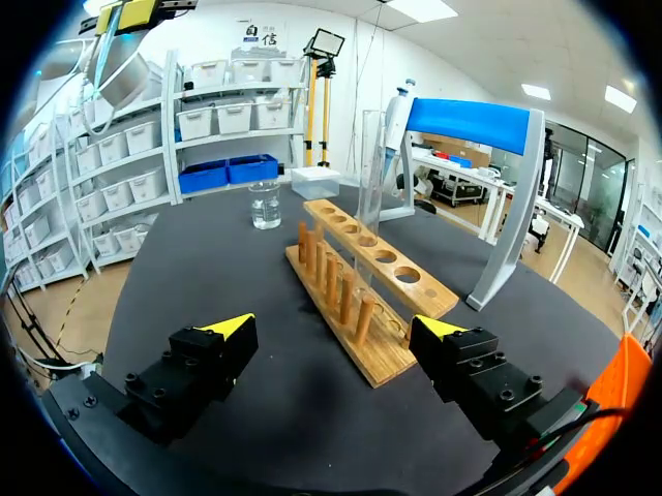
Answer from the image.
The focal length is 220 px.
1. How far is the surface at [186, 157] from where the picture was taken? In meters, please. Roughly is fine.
That's 1.72 meters.
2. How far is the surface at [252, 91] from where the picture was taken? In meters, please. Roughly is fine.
That's 1.53 meters.
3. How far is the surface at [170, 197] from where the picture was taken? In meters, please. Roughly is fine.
That's 1.39 meters.
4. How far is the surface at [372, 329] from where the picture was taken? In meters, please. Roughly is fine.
That's 0.21 meters.
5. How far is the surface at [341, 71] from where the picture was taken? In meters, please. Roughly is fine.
That's 2.04 meters.
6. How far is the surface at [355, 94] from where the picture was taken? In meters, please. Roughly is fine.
That's 2.26 meters.
